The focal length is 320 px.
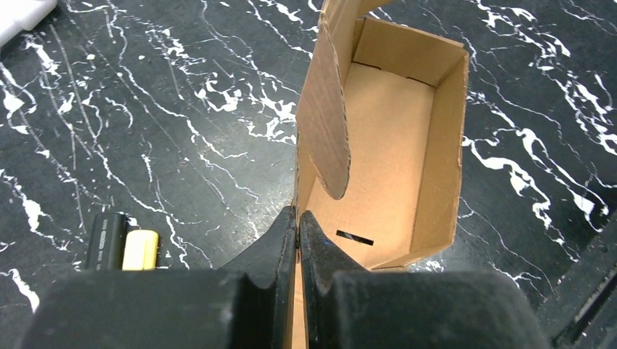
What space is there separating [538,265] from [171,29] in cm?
41.1

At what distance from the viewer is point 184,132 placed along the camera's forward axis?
28.8 cm

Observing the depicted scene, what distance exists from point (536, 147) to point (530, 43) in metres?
0.120

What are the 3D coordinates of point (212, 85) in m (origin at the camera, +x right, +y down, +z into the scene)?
(-0.087, -0.089, 0.303)

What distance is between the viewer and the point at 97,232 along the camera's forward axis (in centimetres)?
24.9

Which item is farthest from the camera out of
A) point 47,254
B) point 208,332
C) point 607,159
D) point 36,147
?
point 607,159

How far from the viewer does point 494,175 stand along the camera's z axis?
0.291 m

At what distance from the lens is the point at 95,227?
0.823ft

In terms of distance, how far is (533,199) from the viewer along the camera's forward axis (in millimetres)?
286

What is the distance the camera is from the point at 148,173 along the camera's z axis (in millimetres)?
276

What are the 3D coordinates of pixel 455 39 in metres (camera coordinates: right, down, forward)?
(0.162, -0.146, 0.331)

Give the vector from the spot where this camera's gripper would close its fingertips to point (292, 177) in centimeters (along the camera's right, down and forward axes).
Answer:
(-0.7, -1.8, 13.2)

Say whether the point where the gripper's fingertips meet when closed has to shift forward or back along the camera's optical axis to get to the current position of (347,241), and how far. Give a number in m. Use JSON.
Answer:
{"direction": "forward", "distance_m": 0.113}

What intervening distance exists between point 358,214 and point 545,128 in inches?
8.34

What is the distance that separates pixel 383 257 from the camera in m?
0.259

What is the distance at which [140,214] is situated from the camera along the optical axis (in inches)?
10.49

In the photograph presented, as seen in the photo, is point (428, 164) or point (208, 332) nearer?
point (208, 332)

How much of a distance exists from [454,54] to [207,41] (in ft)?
0.772

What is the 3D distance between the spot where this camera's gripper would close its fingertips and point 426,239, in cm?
13.5

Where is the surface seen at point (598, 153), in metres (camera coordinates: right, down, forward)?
(0.288, -0.024, 0.302)

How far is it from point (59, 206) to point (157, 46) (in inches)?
6.85

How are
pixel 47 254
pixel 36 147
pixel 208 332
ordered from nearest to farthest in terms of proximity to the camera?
pixel 208 332, pixel 47 254, pixel 36 147

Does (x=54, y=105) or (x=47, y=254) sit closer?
(x=47, y=254)

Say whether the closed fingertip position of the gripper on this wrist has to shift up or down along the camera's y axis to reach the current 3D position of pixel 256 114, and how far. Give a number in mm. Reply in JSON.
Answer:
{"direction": "up", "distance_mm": 77}

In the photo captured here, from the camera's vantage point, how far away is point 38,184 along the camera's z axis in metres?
0.269

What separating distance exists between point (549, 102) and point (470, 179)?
0.126 m
